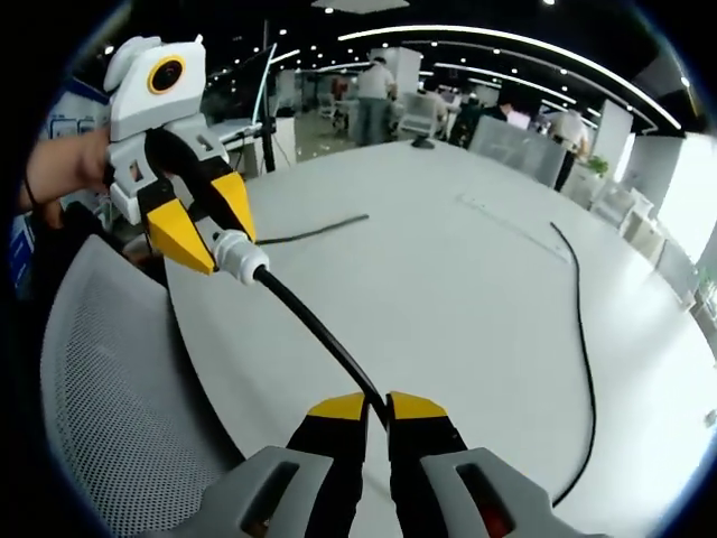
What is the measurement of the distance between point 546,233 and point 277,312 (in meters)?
0.570

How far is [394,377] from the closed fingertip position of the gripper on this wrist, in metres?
0.094

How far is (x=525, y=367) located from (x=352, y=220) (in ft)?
1.134

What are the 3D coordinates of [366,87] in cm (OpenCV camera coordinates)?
(-3.2, -265.5, 251.8)

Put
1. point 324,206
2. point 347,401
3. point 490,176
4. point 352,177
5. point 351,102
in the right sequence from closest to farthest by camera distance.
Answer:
point 347,401 < point 324,206 < point 352,177 < point 490,176 < point 351,102

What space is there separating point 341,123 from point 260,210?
14.349 feet

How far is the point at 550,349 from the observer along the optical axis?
228 millimetres

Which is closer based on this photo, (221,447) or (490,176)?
(221,447)

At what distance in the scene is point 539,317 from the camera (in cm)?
26.5

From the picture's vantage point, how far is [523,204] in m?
0.542

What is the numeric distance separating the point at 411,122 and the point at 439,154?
2247 millimetres

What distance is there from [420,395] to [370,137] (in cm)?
362.9

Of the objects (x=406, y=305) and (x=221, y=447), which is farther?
(x=406, y=305)

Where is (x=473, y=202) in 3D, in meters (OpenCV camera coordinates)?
(0.245, -0.180, 0.501)

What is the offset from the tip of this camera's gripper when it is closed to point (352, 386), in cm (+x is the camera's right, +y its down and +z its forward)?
(-2.0, 3.8, 7.8)

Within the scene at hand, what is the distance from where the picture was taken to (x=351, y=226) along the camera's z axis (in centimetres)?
38.8

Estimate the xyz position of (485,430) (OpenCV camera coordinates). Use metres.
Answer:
(0.109, 0.142, 0.168)

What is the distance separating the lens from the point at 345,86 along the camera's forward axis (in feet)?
12.674

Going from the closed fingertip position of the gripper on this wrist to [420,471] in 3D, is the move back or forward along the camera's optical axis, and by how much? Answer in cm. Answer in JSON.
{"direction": "back", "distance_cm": 7.8}

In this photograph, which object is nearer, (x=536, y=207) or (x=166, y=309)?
(x=166, y=309)

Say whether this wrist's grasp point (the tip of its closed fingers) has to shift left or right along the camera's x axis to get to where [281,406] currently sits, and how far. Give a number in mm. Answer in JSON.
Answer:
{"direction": "left", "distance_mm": 84}

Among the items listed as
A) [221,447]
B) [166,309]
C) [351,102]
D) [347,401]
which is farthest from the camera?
[351,102]

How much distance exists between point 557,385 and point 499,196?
52.0 centimetres

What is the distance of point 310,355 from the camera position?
0.733ft

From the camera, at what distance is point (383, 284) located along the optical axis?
0.299 m

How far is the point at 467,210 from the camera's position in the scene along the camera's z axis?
46.7 cm

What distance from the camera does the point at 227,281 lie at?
28.8 cm
